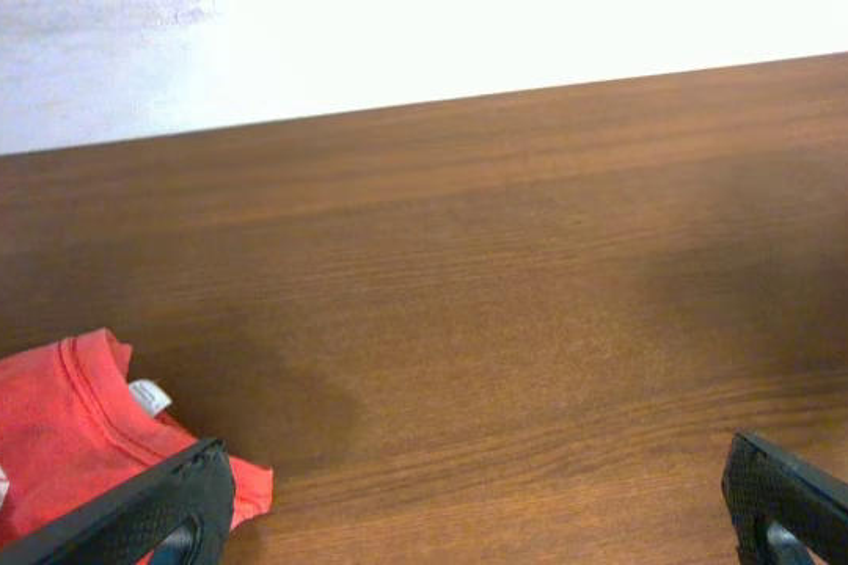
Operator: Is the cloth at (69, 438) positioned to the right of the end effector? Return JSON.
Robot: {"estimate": false}
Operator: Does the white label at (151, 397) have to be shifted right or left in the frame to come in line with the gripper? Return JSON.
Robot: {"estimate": "right"}
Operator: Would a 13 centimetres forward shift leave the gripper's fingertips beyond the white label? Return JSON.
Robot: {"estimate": false}
